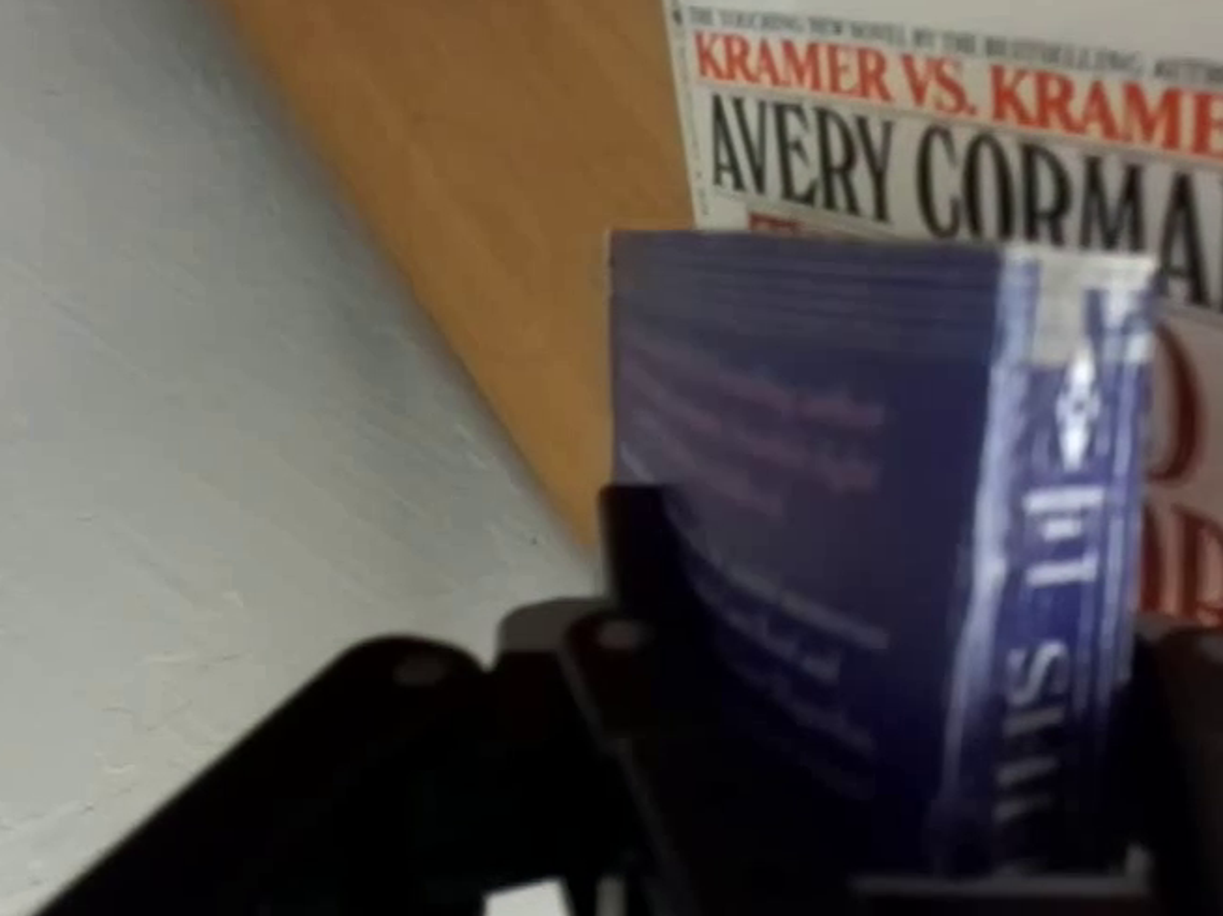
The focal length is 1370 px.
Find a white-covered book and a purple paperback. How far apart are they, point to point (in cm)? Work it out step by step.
White-covered book: at (1197, 94), depth ≈ 14.4 cm
Purple paperback: at (874, 389), depth ≈ 12.0 cm
Offset across the image ≈ 5.1 cm
Depth offset = 14.4 − 12.0 = 2.4 cm
Distance = √(offset across the image² + depth offset²) = √(5.1² + 2.4²) = 5.6 cm
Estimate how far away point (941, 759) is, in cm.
11.6
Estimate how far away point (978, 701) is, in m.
0.115
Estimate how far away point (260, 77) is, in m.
0.392
